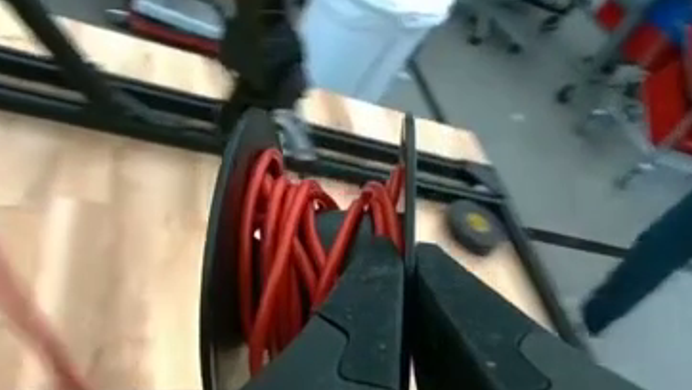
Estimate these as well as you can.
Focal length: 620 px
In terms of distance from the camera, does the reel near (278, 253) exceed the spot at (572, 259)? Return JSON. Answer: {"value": false}
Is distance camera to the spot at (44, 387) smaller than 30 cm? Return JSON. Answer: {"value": false}
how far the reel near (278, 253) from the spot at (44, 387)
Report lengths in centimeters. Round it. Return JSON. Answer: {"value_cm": 37}
